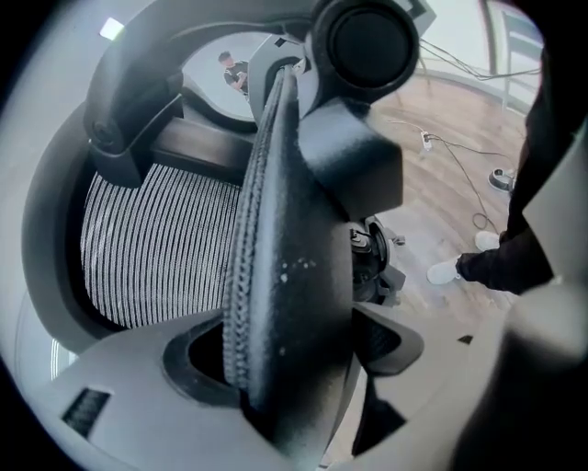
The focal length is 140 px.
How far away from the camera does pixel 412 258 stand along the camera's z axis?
0.705 meters

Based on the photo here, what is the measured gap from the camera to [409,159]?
773 millimetres

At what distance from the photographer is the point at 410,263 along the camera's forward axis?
0.706m

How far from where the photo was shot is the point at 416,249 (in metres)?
0.692

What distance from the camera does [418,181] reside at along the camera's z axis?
724 mm

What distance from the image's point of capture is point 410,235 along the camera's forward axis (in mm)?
733

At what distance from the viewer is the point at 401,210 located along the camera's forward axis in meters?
0.795

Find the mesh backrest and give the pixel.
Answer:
[156, 248]

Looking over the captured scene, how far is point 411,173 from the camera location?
2.501 ft
